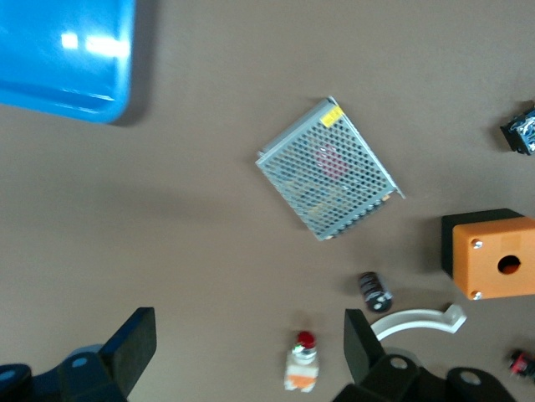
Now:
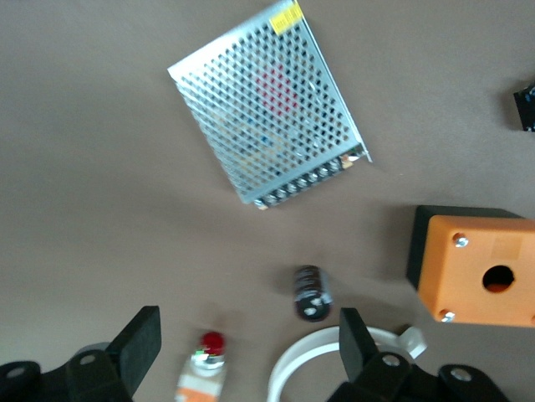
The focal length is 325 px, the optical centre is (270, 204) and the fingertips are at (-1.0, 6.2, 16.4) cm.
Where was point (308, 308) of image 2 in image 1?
[376, 304]
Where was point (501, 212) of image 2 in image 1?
[505, 212]
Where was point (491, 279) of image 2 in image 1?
[504, 264]
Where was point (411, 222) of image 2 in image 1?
[439, 229]
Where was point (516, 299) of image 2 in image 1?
[524, 276]
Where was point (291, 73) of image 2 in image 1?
[340, 150]
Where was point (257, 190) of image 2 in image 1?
[328, 230]
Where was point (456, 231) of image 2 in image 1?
[473, 237]
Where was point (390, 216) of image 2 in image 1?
[423, 227]
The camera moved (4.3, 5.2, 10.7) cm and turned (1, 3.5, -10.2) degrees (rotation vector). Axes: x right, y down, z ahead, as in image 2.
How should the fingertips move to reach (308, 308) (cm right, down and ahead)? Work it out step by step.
Match in image 1: (376, 304)
Lens distortion: small
Without the rotation = (376, 304) rotated by (-1, -3.5, 10.2) degrees = (336, 324)
Disparity in x = 336 - 308 = 28 px
Pixels from centre = 336 - 270 = 66 px
Depth = (focal length * move right - pixels from centre * move ahead) / disparity = (325 * 4.3 - 66 * 10.7) / 28 = (1397.5 - 706.2) / 28 = 691.3 / 28 = 24.7 cm
Right of the camera = (x - centre x) * depth / focal length = (308 - 270) * 24.7 / 325 = 2.9 cm
Down from the camera = (y - centre y) * depth / focal length = (308 - 204) * 24.7 / 325 = 7.9 cm
Offset = (right, down, depth) - fingertips = (2.9, 7.9, 24.7) - (-1.0, 6.2, 16.4) = (3.9, 1.7, 8.3) cm
Would the fingertips close on that exact spot? no
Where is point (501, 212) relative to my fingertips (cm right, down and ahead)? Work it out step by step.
Match in image 1: (505, 212)
Lens distortion: small
Without the rotation = (505, 212) rotated by (-1, -3.5, 10.2) degrees = (471, 255)
Disparity in y = 255 - 212 = 43 px
Pixels from centre = 255 - 204 = 51 px
Depth = (focal length * move down - pixels from centre * move ahead) / disparity = (325 * 5.2 - 51 * 10.7) / 43 = (1690 - 545.7) / 43 = 1144.3 / 43 = 26.6 cm
Right of the camera: about 19.2 cm
Down from the camera: about 0.6 cm
Offset = (right, down, depth) - fingertips = (19.2, 0.6, 26.6) - (-1.0, 6.2, 16.4) = (20.2, -5.6, 10.2) cm
Would the fingertips close on that exact spot? no
